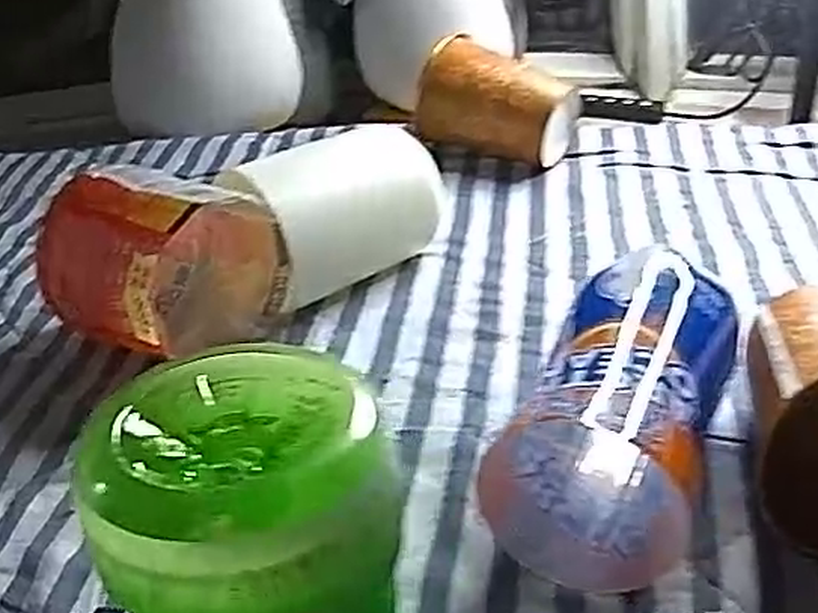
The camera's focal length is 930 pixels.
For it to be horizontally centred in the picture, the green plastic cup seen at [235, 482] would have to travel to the right.
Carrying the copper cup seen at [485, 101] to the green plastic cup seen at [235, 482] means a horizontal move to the left in the frame.
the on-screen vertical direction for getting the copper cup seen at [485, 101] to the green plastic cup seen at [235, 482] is down
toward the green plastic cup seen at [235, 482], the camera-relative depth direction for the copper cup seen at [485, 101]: closer
